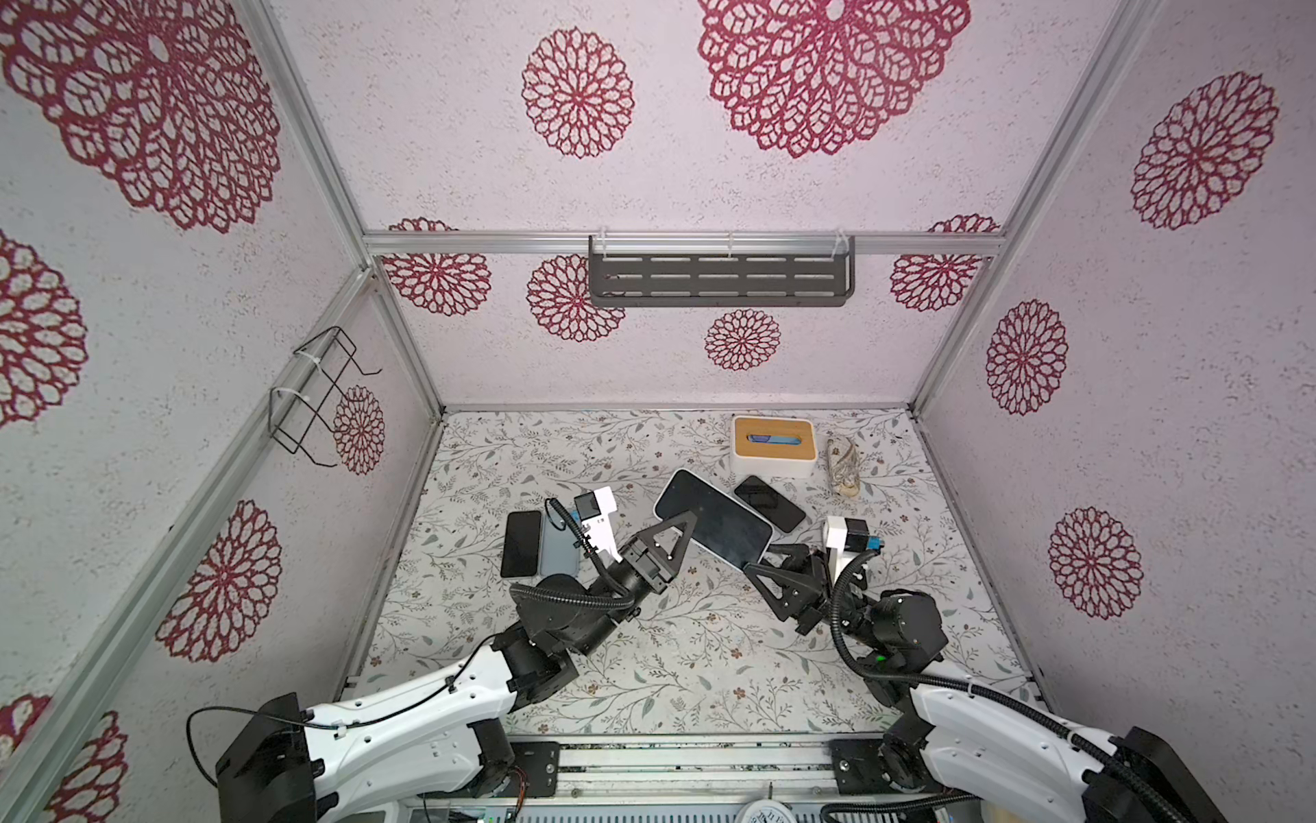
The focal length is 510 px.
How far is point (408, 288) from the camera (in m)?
1.025
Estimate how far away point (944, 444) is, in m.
1.190
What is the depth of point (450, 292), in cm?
103.6
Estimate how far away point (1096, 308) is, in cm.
78.8
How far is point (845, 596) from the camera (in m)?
0.632
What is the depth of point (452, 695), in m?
0.500
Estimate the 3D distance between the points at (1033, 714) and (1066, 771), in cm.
5.6
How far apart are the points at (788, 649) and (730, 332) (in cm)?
66.1
